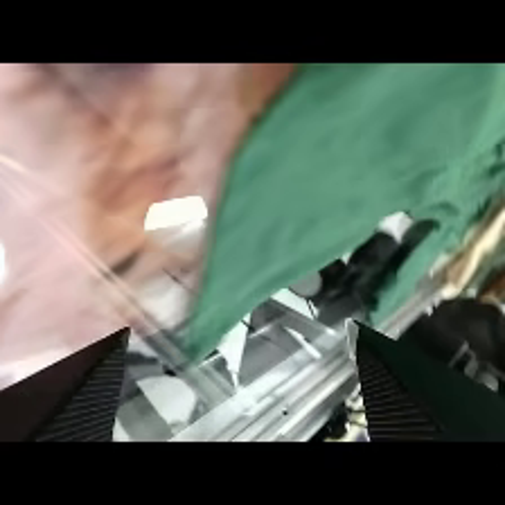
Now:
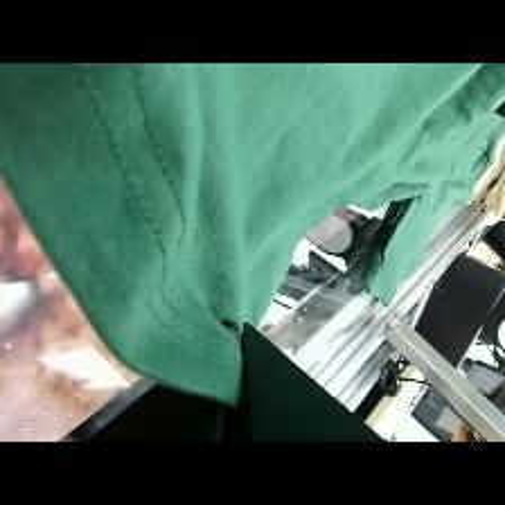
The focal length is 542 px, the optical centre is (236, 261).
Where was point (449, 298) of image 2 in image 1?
[415, 351]
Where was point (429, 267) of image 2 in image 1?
[404, 315]
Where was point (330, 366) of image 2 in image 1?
[308, 385]
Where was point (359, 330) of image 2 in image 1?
[339, 357]
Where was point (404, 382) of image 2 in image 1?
[352, 429]
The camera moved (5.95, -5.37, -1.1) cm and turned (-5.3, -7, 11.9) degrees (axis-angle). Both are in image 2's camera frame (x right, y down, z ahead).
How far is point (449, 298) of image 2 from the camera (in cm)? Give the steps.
Match in image 1: (415, 351)
Lens distortion: small
Without the rotation = (415, 351) rotated by (5.3, 7, -11.9) degrees = (500, 256)
Parallax in x = 500 - 449 = 51 px
Pixels from centre = 500 - 236 = 264 px
Depth = (focal length * move right - pixels from centre * move ahead) / parallax = (542 * 5.95 - 264 * (-1.1)) / 51 = (3224.9 - (-290.4)) / 51 = 3515.3 / 51 = 68.9 cm
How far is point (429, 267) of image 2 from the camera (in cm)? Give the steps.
Match in image 1: (404, 315)
Lens distortion: small
Without the rotation = (404, 315) rotated by (5.3, 7, -11.9) degrees = (482, 222)
Parallax in x = 482 - 429 = 53 px
Pixels from centre = 482 - 236 = 246 px
Depth = (focal length * move right - pixels from centre * move ahead) / parallax = (542 * 5.95 - 246 * (-1.1)) / 53 = (3224.9 - (-270.6)) / 53 = 3495.5 / 53 = 66.0 cm
